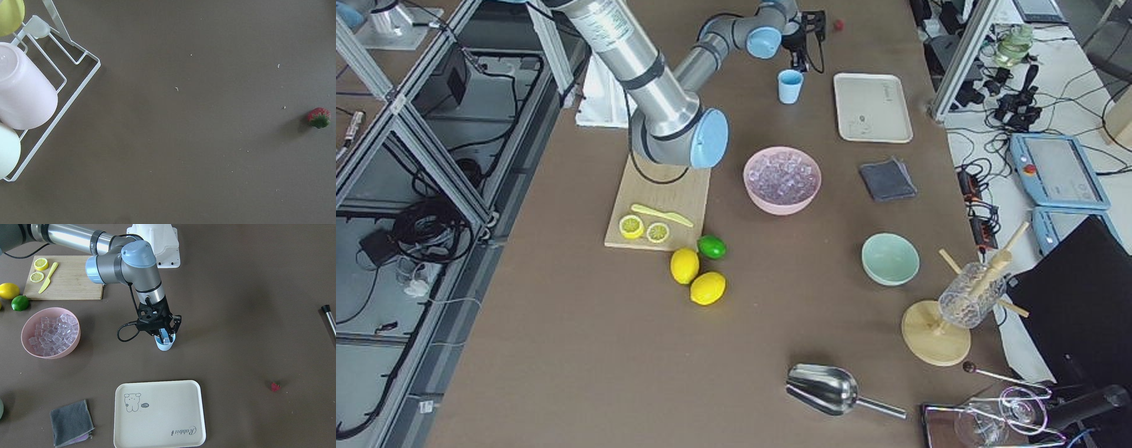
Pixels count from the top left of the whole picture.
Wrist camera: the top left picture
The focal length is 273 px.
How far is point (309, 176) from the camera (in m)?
0.43
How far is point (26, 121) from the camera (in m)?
0.32
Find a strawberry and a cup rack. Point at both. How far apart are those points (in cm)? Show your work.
Strawberry: at (318, 117), depth ≈ 41.5 cm
Cup rack: at (60, 114), depth ≈ 41.8 cm
Gap across the image ≈ 39.5 cm
Depth gap = 41.8 − 41.5 = 0.3 cm
Total distance = √(gap across the image² + depth gap²) = √(39.5² + 0.3²) = 39.5 cm
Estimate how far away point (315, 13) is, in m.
0.47
